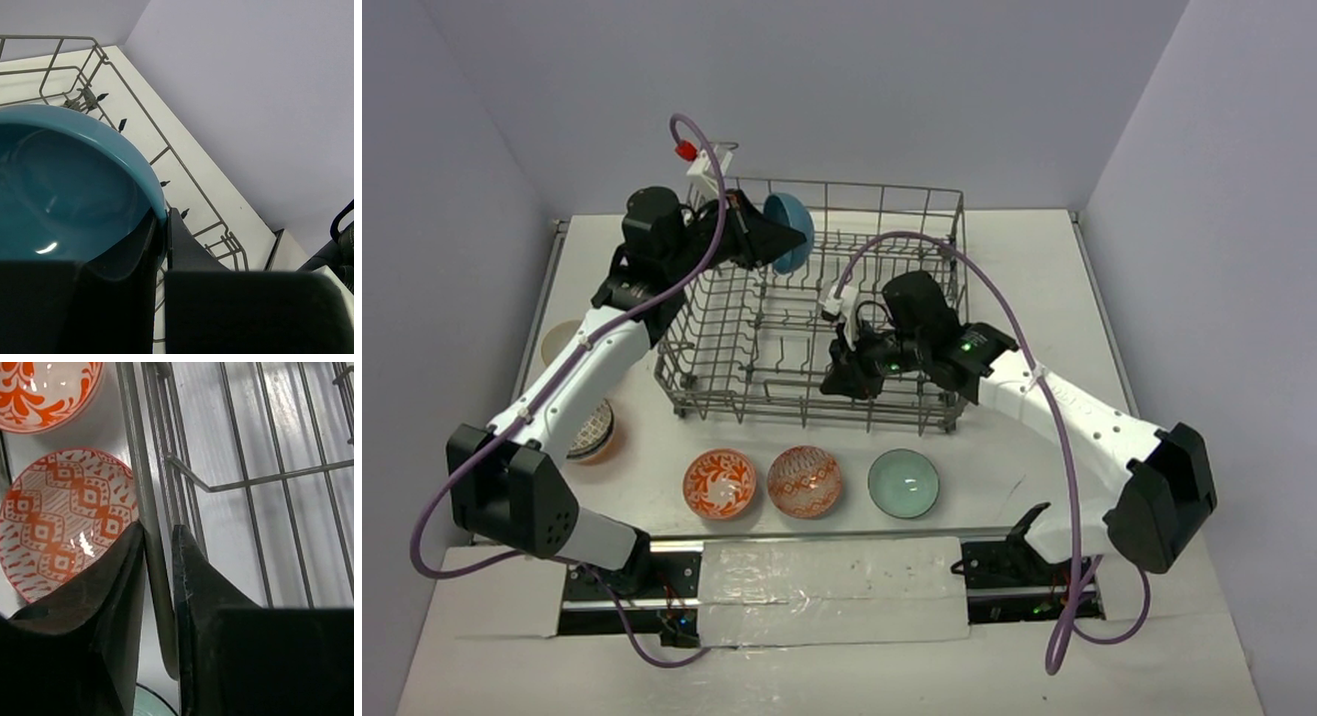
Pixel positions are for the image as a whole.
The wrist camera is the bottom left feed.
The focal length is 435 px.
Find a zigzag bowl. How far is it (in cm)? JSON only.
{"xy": [66, 525], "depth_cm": 35.4}
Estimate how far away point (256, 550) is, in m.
0.328
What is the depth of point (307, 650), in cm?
3.2
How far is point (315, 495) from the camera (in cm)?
32.4
